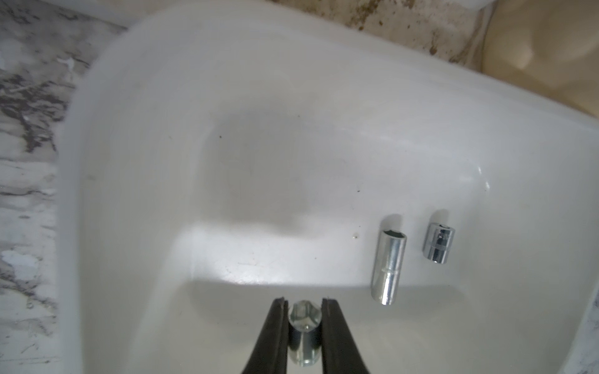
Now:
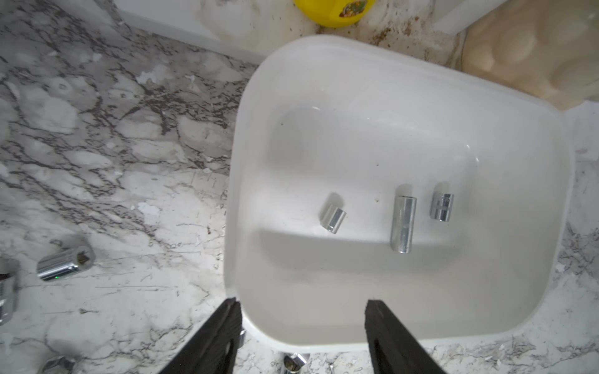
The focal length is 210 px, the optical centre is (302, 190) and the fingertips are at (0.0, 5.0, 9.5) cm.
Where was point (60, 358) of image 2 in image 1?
out of view
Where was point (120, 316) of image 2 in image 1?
out of view
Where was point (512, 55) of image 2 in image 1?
[564, 49]
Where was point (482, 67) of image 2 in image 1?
[513, 61]
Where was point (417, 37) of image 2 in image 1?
[423, 11]
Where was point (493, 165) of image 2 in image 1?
[508, 194]
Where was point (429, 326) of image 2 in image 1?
out of view
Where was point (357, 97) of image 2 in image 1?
[326, 103]
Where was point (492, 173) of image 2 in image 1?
[505, 203]
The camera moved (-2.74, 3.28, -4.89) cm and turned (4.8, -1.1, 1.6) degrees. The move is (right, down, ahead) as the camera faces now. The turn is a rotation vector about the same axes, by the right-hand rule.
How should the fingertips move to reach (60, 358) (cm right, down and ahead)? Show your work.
Match in image 1: out of view, so can't triangulate
Estimated depth ≈ 15.2 cm
Right of the camera ≈ -17.6 cm
Down from the camera ≈ 11.4 cm
Offset = (right, down, depth) − fingertips = (-17.6, 11.4, 15.2) − (0.0, 5.0, 9.5) = (-17.6, 6.4, 5.7) cm
Between the fingers? no
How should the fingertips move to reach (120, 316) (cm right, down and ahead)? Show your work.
Match in image 1: out of view, so can't triangulate
Estimated depth ≈ 15.9 cm
Right of the camera ≈ -13.8 cm
Down from the camera ≈ 9.0 cm
Offset = (right, down, depth) − fingertips = (-13.8, 9.0, 15.9) − (0.0, 5.0, 9.5) = (-13.8, 4.0, 6.4) cm
Between the fingers? no
